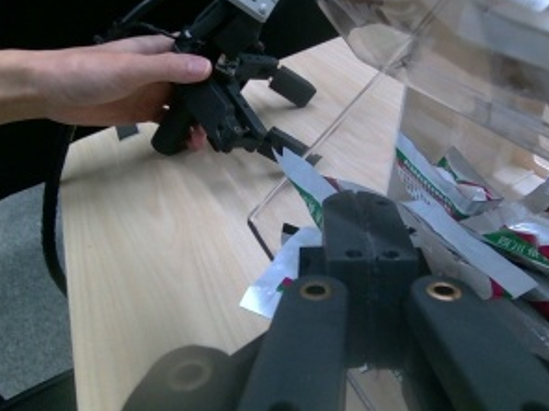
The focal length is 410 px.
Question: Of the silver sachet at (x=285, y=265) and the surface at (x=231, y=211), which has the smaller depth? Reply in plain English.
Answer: Of the silver sachet at (x=285, y=265) and the surface at (x=231, y=211), nearest the camera position is the silver sachet at (x=285, y=265).

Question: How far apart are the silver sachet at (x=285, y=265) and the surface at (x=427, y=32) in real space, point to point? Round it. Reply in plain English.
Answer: Measured in 3D, the distance from the silver sachet at (x=285, y=265) to the surface at (x=427, y=32) is 10 centimeters.

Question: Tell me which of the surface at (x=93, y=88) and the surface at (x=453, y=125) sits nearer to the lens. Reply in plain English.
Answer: In the depth comparison of the surface at (x=93, y=88) and the surface at (x=453, y=125), the closer one is the surface at (x=453, y=125).

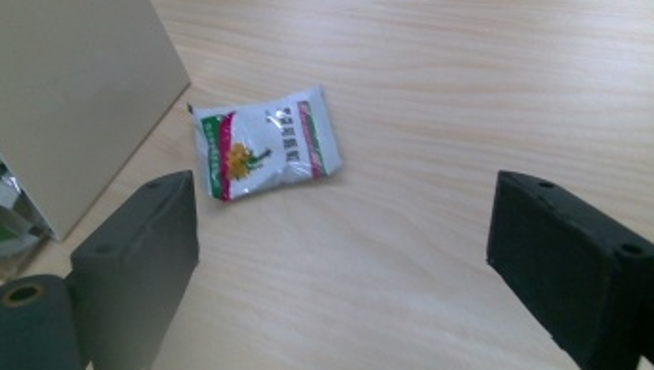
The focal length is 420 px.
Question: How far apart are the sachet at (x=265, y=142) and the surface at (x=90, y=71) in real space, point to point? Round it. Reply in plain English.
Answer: Measured in 3D, the distance from the sachet at (x=265, y=142) to the surface at (x=90, y=71) is 9 centimeters.

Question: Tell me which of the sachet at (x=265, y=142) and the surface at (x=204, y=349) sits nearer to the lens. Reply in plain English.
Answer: In the depth comparison of the sachet at (x=265, y=142) and the surface at (x=204, y=349), the closer one is the surface at (x=204, y=349).

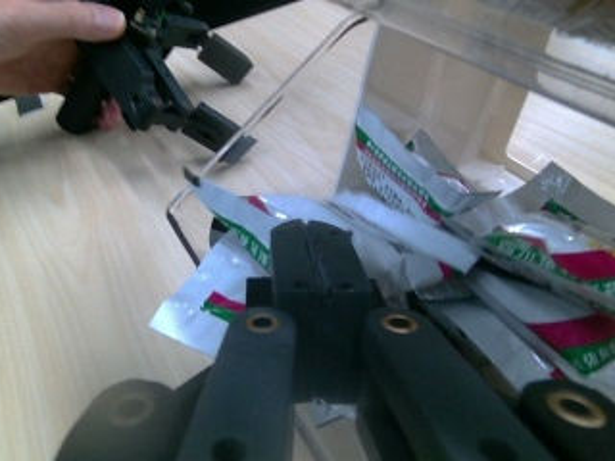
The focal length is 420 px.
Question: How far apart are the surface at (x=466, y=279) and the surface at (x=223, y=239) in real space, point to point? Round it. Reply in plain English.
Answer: Measured in 3D, the distance from the surface at (x=466, y=279) to the surface at (x=223, y=239) is 8 centimeters.

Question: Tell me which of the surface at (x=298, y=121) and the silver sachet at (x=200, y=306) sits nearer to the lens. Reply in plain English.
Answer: In the depth comparison of the surface at (x=298, y=121) and the silver sachet at (x=200, y=306), the closer one is the silver sachet at (x=200, y=306).

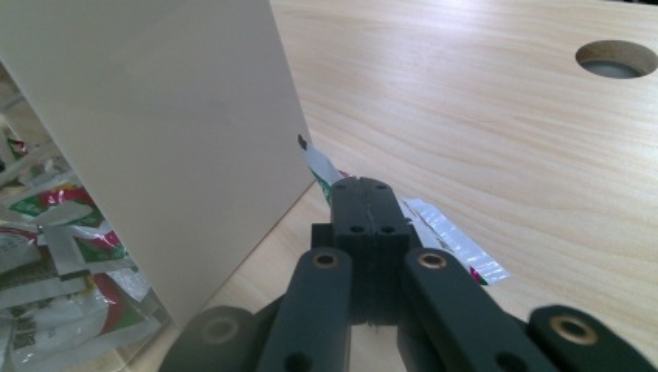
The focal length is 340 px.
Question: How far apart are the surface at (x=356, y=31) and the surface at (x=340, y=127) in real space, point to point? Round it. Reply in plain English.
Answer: Measured in 3D, the distance from the surface at (x=356, y=31) to the surface at (x=340, y=127) is 14 centimeters.

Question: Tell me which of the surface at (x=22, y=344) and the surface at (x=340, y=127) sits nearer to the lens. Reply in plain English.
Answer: In the depth comparison of the surface at (x=22, y=344) and the surface at (x=340, y=127), the closer one is the surface at (x=22, y=344).

